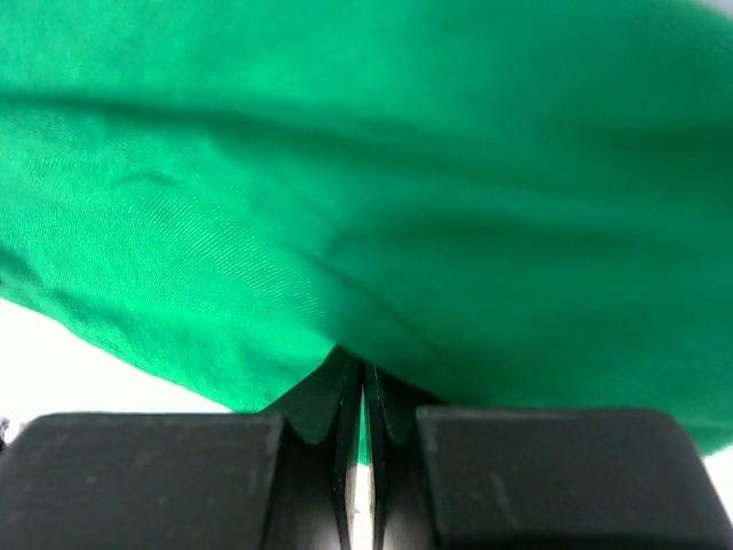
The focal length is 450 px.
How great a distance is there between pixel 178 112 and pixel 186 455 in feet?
0.38

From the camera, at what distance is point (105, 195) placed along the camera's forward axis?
14.5 cm

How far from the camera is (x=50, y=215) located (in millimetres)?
157

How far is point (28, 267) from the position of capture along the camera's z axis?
0.583 ft

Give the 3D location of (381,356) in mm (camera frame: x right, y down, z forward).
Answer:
(5, 23, 126)

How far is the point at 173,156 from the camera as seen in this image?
130 mm

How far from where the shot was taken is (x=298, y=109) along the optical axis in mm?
113

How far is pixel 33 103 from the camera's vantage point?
0.14 metres

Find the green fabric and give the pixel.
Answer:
[400, 172]

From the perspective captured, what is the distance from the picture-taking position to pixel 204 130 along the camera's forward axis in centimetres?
12.3

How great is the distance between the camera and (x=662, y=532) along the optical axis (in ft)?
0.09

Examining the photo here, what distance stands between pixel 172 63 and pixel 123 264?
74 mm

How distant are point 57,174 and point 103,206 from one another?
1.8cm

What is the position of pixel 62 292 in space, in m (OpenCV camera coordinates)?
(-0.120, 0.008, 0.178)

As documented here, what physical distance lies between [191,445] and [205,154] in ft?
0.35

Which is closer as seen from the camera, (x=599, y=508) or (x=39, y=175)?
(x=599, y=508)

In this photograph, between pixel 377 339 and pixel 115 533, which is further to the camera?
pixel 377 339

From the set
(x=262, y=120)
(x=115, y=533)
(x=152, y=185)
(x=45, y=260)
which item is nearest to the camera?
(x=115, y=533)
